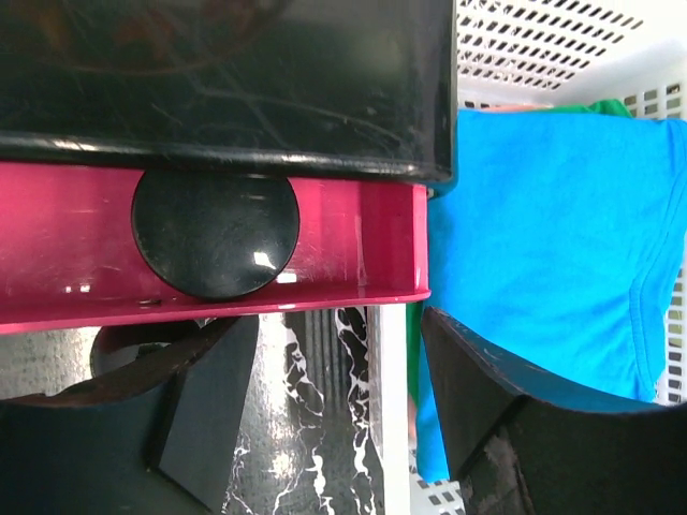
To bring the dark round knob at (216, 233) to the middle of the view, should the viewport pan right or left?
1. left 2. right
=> 1
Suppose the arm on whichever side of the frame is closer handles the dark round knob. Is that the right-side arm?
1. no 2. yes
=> 1
